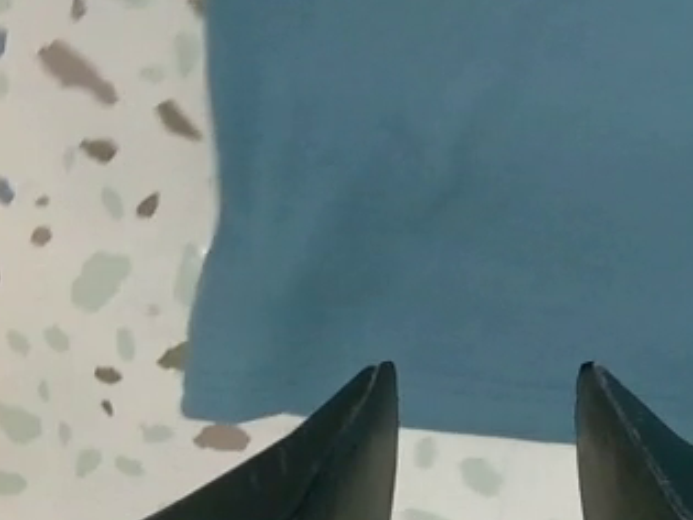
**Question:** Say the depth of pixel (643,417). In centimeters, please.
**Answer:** 11 centimeters from the camera.

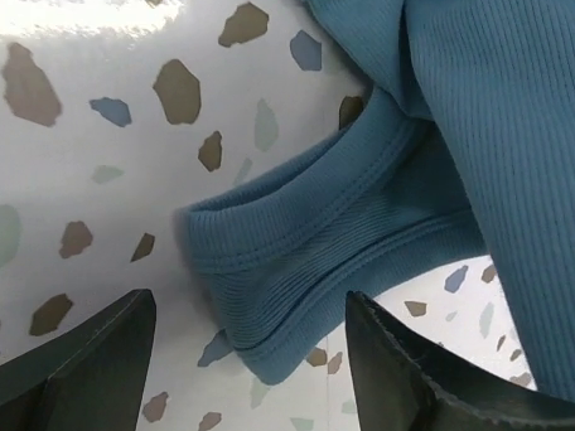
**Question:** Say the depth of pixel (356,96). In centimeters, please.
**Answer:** 19 centimeters from the camera.

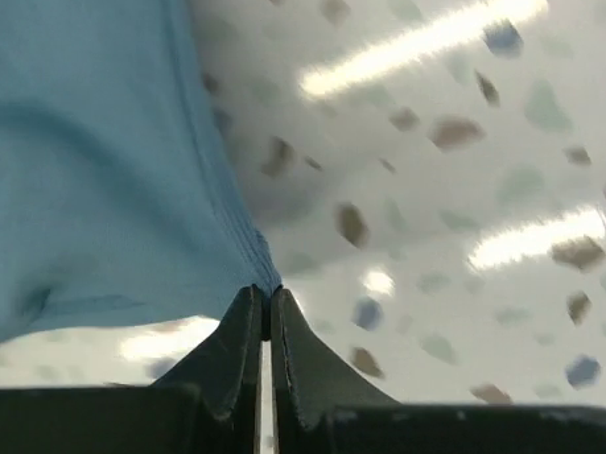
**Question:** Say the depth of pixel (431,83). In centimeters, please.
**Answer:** 24 centimeters from the camera.

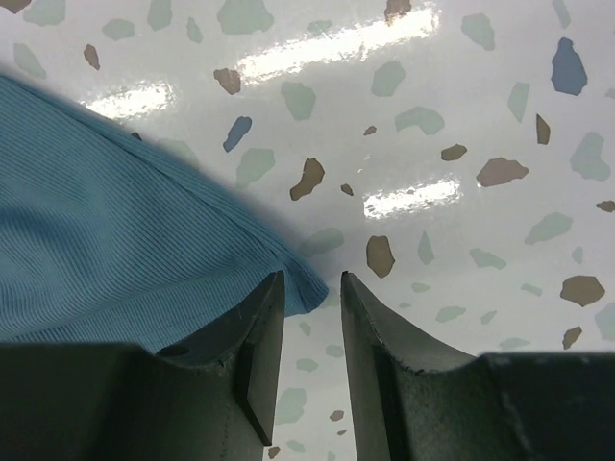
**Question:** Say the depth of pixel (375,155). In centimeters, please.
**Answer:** 15 centimeters from the camera.

